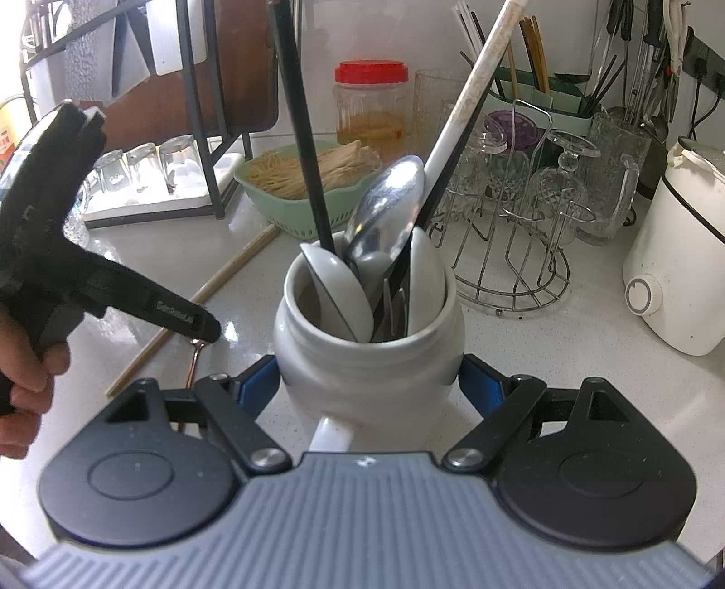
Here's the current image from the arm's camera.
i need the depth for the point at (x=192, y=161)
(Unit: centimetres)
39.2 cm
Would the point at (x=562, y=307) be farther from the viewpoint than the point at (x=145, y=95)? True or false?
false
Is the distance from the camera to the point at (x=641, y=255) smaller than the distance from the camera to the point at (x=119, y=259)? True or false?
true
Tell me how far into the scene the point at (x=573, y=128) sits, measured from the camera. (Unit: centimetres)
33.2 cm
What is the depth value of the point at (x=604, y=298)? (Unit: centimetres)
29.1 cm
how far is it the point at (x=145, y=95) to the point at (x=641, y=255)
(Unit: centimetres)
65.7 cm
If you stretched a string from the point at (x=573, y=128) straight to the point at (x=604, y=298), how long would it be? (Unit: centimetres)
21.5 cm
